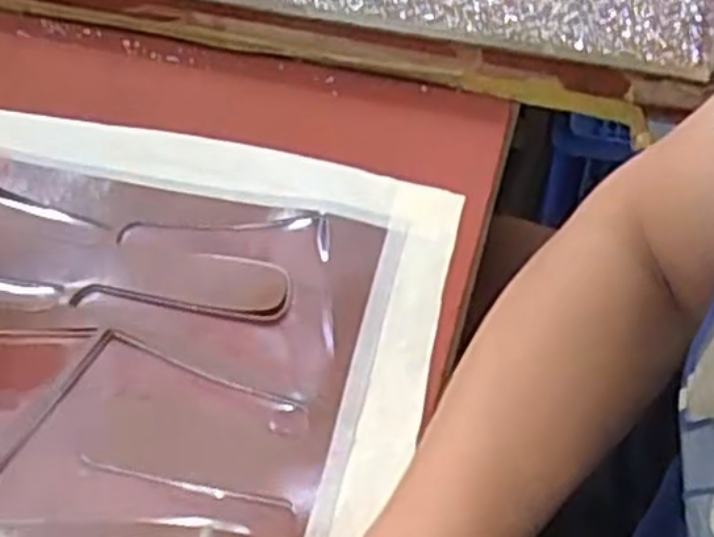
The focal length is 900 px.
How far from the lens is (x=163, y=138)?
580 millimetres

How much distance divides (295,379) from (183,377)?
0.060 meters

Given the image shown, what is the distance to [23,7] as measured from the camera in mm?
662

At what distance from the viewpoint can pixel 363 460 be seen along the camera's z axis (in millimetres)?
451

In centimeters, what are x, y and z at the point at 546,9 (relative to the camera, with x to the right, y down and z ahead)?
(13.4, -18.3, 62.4)

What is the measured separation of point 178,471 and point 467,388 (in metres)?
0.153

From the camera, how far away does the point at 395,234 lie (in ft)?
1.739

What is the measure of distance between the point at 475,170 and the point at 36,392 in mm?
284

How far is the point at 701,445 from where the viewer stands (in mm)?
325

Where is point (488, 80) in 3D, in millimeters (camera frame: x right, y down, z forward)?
(87, -125, 588)

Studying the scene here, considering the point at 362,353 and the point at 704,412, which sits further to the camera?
the point at 362,353

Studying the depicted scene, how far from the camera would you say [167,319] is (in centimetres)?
50.5

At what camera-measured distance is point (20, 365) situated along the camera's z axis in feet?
1.598

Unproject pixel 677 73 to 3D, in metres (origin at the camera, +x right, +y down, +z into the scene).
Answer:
(0.197, -0.121, 0.552)

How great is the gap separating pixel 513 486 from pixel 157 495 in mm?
170

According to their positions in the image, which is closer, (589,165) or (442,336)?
(442,336)

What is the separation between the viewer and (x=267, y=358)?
0.489 metres

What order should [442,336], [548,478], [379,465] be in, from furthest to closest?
[442,336], [379,465], [548,478]

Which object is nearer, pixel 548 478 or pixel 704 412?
pixel 704 412

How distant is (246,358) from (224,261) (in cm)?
6.7

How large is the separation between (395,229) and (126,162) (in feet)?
0.594

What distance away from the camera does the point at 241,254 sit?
20.88 inches

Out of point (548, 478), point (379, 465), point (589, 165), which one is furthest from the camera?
point (589, 165)
